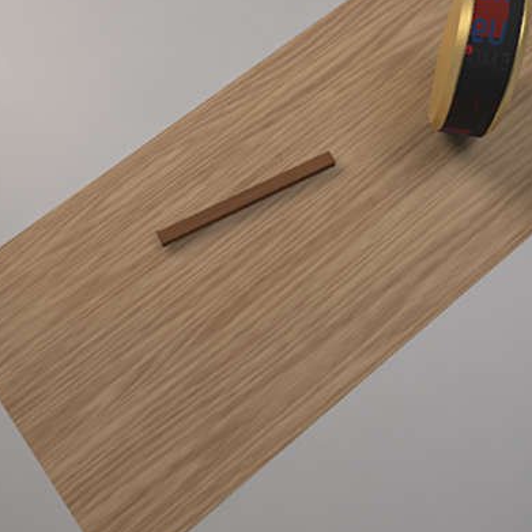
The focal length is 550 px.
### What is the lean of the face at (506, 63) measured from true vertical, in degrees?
50°

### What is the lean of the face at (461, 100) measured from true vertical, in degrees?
21°

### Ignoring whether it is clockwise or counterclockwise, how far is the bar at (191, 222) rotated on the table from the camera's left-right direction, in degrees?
26°

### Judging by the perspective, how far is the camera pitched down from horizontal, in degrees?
71°

